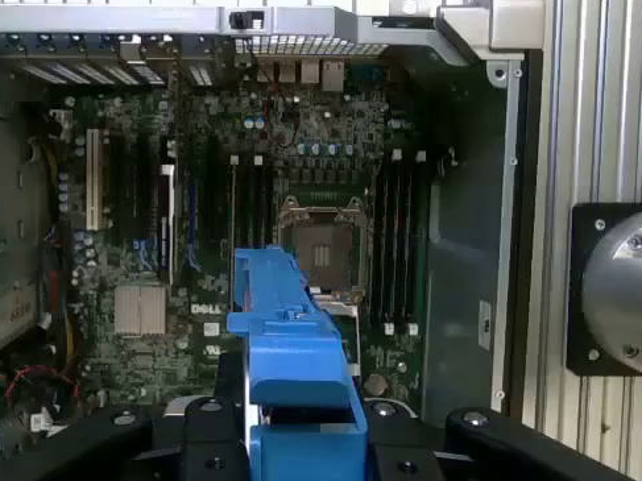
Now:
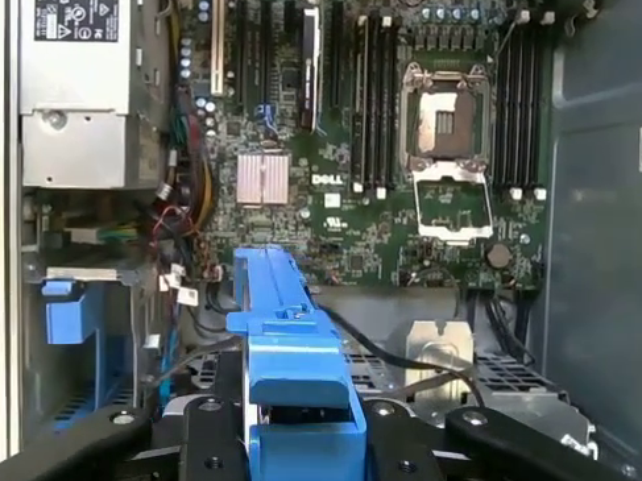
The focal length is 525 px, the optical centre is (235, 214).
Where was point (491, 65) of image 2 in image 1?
[368, 197]
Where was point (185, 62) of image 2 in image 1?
[62, 197]
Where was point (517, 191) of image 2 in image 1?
[389, 326]
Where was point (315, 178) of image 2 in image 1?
[194, 308]
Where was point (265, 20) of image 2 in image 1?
[142, 154]
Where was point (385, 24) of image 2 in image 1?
[257, 163]
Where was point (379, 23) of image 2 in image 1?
[251, 162]
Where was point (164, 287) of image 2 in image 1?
[34, 428]
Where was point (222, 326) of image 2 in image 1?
hidden
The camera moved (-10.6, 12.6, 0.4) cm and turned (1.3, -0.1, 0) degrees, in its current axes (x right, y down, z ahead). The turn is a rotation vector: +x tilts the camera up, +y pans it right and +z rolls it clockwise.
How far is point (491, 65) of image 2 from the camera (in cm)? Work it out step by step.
Same point in image 1: (368, 197)
Lens distortion: small
Without the rotation = (368, 197) rotated by (-1.3, 0.1, 0) degrees = (369, 209)
Shift in y = 209 - 65 = 144 px
Pixels from centre = 209 - 214 = -5 px
Depth = (focal length * move down - pixels from centre * move ahead) / shift = (525 * 12.6 - (-5) * 0.4) / 144 = (6615 - (-2)) / 144 = 6617 / 144 = 46.0 cm
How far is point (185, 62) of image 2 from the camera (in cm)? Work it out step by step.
Same point in image 1: (62, 197)
Lens distortion: small
Without the rotation = (62, 197) rotated by (-1.3, 0.1, 0) degrees = (63, 209)
Shift in y = 209 - 62 = 147 px
Pixels from centre = 209 - 214 = -5 px
Depth = (focal length * move down - pixels from centre * move ahead) / shift = (525 * 12.6 - (-5) * 0.4) / 147 = (6615 - (-2)) / 147 = 6617 / 147 = 45.0 cm
